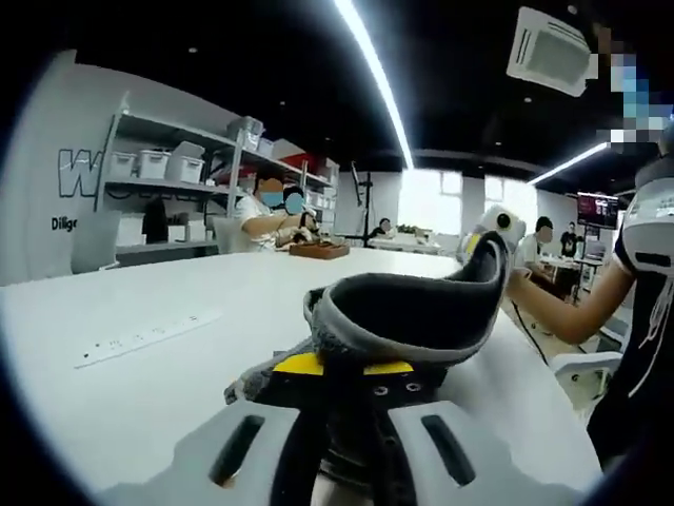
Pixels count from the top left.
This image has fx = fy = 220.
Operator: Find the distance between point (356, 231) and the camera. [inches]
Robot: Depth: 227.3in.
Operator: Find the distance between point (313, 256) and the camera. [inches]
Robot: Depth: 46.3in.
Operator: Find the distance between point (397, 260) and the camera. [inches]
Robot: Depth: 51.5in.
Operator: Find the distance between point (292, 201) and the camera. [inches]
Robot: Depth: 83.9in.
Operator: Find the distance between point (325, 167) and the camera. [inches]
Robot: Depth: 186.2in.
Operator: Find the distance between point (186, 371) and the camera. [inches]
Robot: Depth: 7.5in.
